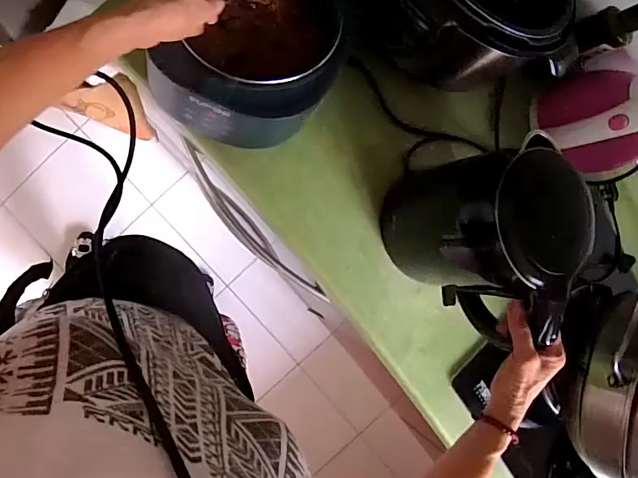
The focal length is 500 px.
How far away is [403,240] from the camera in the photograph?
25.80 inches

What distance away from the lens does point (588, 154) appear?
0.597m

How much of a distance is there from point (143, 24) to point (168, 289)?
0.889ft

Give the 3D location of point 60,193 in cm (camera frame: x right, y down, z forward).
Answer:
(-66.9, -13.6, 119.0)

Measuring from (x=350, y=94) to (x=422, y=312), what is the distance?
307 mm

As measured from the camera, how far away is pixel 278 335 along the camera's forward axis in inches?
53.41

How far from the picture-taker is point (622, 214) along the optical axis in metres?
0.790

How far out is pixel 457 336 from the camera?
68.8 centimetres

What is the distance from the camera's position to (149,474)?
0.607 ft

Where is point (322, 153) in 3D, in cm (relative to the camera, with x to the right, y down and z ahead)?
(0.7, -11.3, 65.8)

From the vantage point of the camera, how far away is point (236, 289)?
1.337 metres

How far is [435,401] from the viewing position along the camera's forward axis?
27.20 inches

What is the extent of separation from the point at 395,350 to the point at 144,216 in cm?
81.6

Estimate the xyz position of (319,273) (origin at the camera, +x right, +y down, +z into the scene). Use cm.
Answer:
(0.1, 4.5, 65.1)

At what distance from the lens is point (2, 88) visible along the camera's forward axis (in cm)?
25.9
